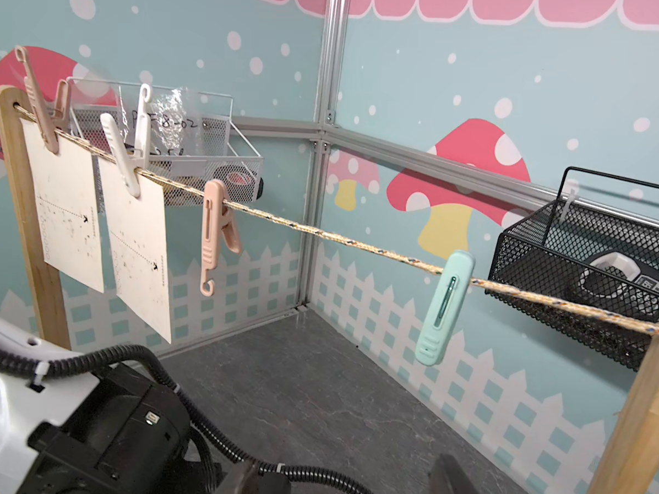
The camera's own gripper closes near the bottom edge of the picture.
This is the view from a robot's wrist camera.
* **Up or down in image to aim the gripper at the white plastic clothespin near (128, 162):** up
* **side offset from the gripper to the white plastic clothespin near (128, 162):** 0.164 meters left
